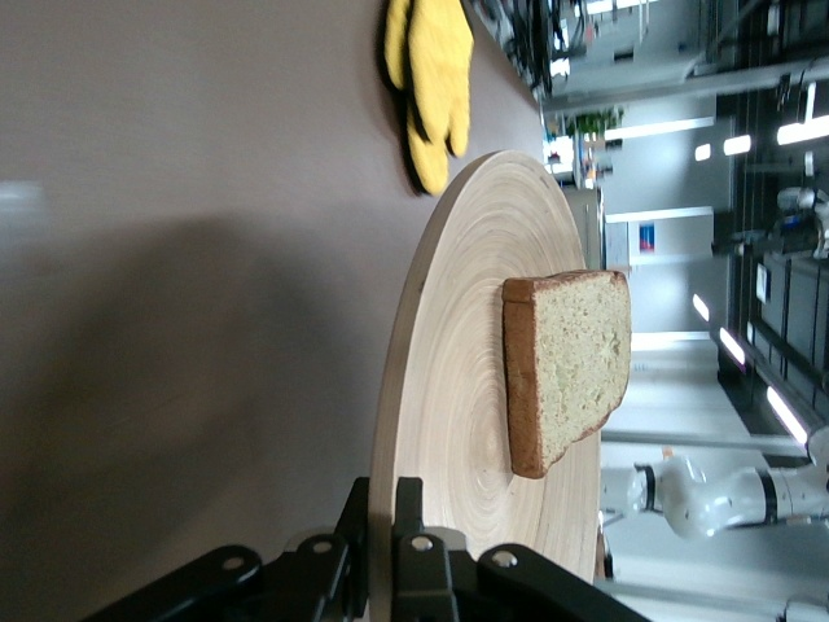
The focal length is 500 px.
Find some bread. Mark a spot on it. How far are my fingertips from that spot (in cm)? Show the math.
Where the fingertips would meet: pixel (387, 506), depth: about 16.4 cm
Bread: pixel (567, 318), depth: about 29.8 cm
Ahead = object depth - fingertip depth = 29.8 - 16.4 = 13.4 cm
Right of the fingertips: about 9.9 cm
Down from the fingertips: about -6.1 cm
Total distance = sqrt(ahead^2 + right^2 + down^2) = sqrt(13.4^2 + 9.9^2 + (-6.1)^2) = 17.7 cm
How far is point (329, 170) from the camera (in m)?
0.335
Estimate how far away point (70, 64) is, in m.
0.169
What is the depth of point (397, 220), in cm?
44.6
